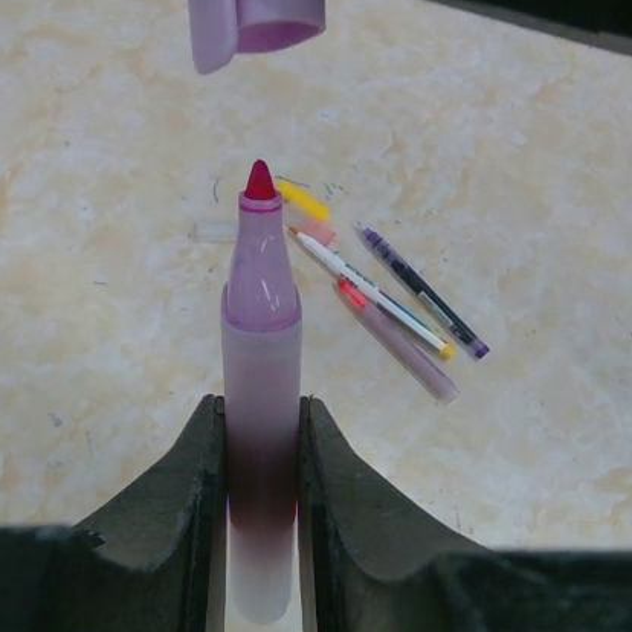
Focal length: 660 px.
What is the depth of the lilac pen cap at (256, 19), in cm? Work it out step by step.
Physical span ~ 2.0 cm
Edge pixels: (190, 19), (324, 19)
Span in pixels = 324 - 190 = 134 px
Depth = focal length * physical span / span in pixels = 660 * 2.0 / 134 = 9.9 cm
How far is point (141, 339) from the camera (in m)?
0.406
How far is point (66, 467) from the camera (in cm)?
37.2
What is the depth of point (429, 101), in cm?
51.1
